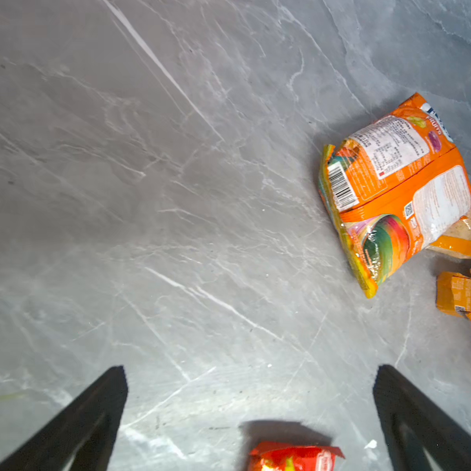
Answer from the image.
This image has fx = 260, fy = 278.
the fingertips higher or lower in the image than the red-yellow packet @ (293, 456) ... higher
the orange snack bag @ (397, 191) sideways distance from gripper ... right: 12.6 cm
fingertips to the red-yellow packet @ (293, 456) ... right: 3.4 cm, down: 15.2 cm, forward: 4.9 cm
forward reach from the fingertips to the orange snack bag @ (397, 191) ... 15.0 cm
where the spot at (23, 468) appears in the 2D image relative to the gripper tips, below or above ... below
